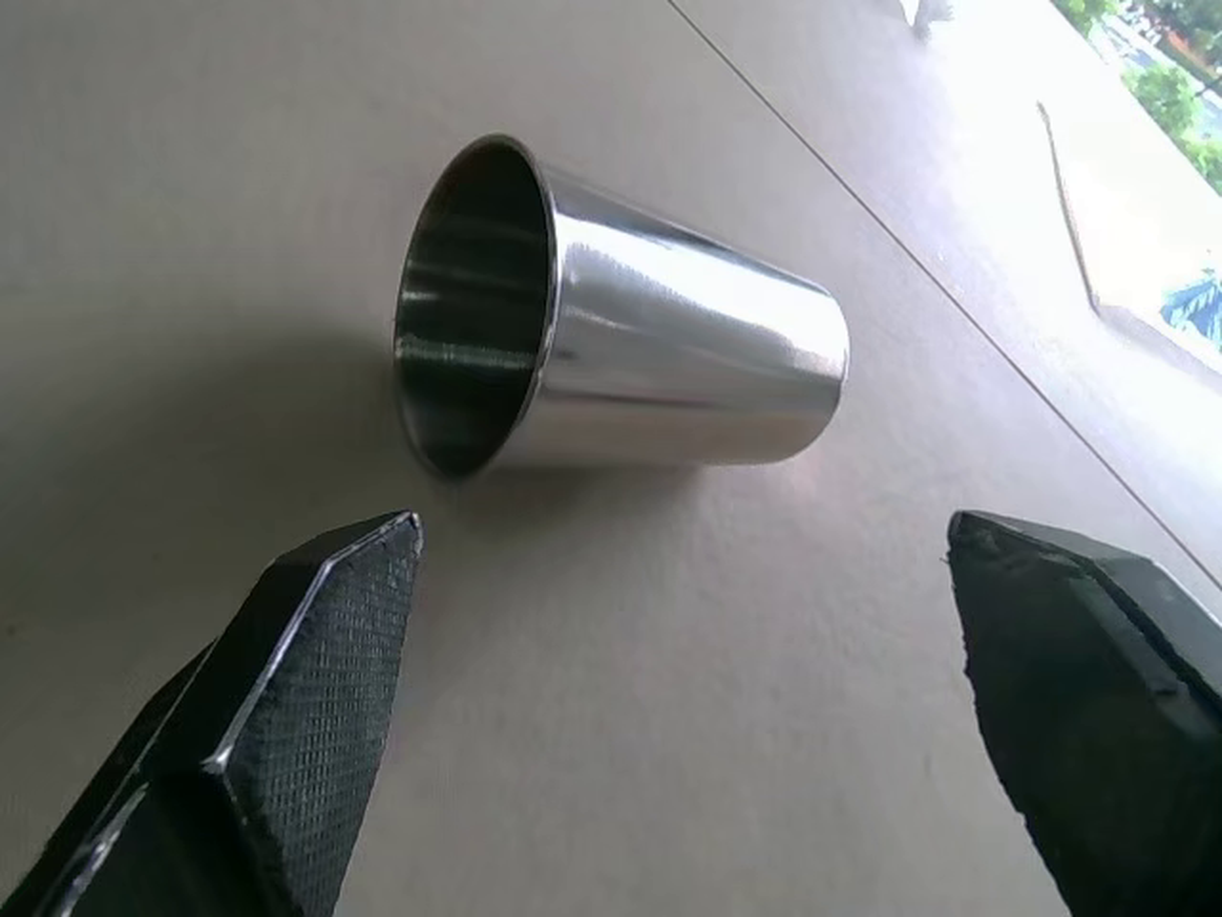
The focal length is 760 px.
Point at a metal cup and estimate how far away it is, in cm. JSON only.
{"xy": [611, 344], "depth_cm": 12.6}
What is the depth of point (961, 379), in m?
0.272
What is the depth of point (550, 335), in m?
0.118
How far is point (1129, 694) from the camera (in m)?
0.064
